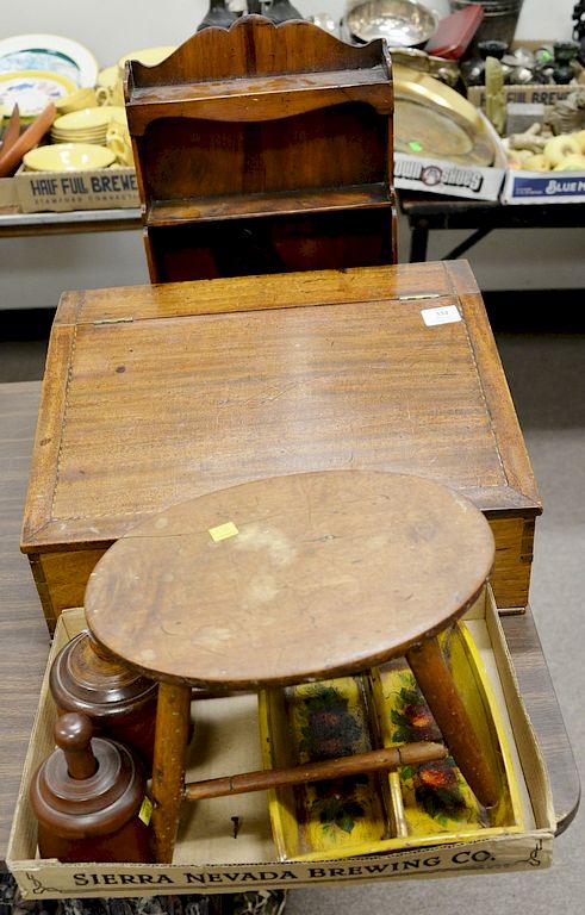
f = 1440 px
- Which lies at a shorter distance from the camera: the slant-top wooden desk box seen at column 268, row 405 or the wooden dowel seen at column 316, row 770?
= wooden dowel
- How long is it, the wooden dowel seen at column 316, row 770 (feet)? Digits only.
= 0.7
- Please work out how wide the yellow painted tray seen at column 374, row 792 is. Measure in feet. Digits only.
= 0.7
